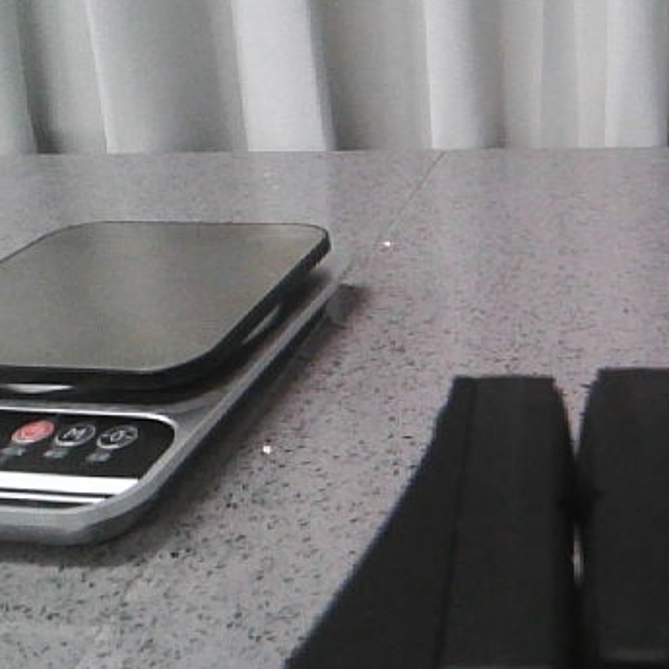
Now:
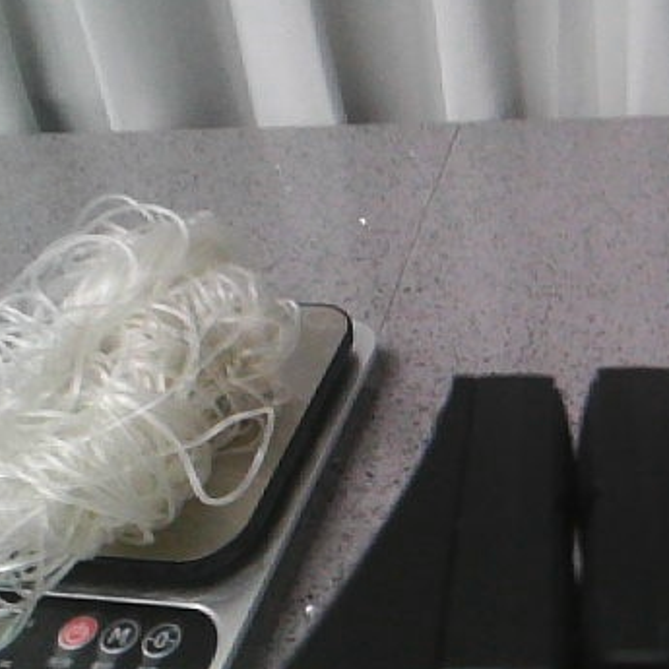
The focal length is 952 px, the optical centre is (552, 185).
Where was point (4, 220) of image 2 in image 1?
out of view
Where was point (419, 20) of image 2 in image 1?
[411, 56]
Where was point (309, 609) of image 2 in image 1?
[265, 450]
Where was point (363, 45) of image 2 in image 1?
[357, 80]
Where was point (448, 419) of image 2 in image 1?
on the gripper
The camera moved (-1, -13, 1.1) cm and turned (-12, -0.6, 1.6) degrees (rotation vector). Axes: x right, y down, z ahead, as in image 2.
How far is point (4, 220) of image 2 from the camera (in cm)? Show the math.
In image 1: out of view, so can't triangulate
Estimated depth ≈ 60.1 cm
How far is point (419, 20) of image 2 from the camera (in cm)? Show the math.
In image 1: (411, 56)
Lens distortion: small
Without the rotation = (411, 56) rotated by (12, 0.6, -1.6) degrees = (408, -152)
Parallax in y = -152 − 20 = -172 px
Pixels from centre = -152 − 185 = -337 px
Depth = (focal length × move down − pixels from centre × move ahead) / parallax = (952 × (-13) − (-337) × 1.1) / (-172) = (-12376 − (-370.7)) / (-172) = -12005.3 / (-172) = 69.8 cm
